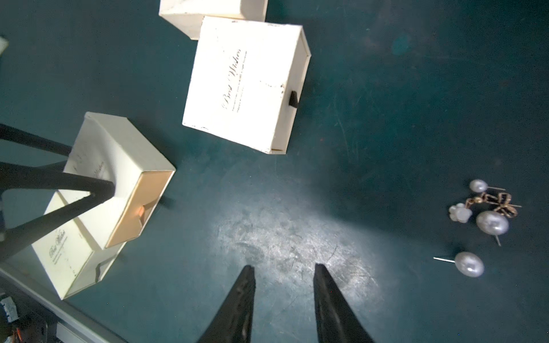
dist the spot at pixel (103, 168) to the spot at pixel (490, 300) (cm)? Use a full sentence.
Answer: Taking depth into account, the spot at pixel (103, 168) and the spot at pixel (490, 300) are 32.0cm apart.
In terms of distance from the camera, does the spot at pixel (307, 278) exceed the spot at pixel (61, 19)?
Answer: nope
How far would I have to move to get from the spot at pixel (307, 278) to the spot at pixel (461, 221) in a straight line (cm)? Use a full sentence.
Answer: Taking depth into account, the spot at pixel (307, 278) and the spot at pixel (461, 221) are 11.6cm apart.
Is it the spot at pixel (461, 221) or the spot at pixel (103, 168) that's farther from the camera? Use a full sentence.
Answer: Of the spot at pixel (461, 221) and the spot at pixel (103, 168), the more remote from the camera is the spot at pixel (103, 168).
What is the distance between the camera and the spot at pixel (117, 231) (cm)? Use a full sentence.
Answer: The camera sees the spot at pixel (117, 231) at a depth of 18.5cm.
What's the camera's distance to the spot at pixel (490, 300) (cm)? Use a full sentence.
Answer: The distance between the lens and the spot at pixel (490, 300) is 12.6cm.
